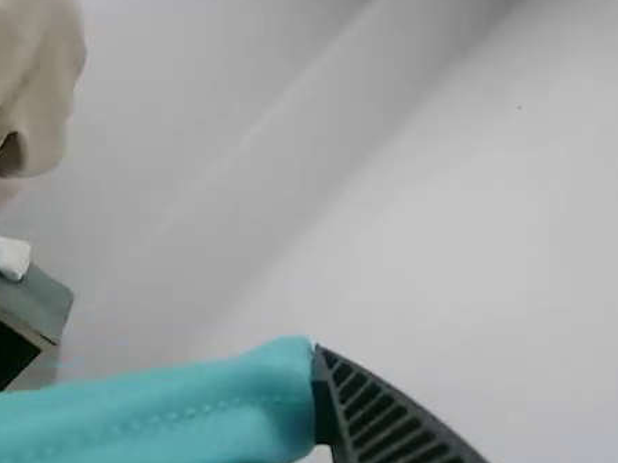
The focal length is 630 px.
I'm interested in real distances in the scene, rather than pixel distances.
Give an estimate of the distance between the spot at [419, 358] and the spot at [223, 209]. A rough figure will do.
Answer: 79cm
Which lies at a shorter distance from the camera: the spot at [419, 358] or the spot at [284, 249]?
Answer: The spot at [419, 358]
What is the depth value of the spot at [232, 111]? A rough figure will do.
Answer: 149cm
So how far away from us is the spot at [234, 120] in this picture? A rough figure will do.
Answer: 149cm
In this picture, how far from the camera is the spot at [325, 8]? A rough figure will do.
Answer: 152cm
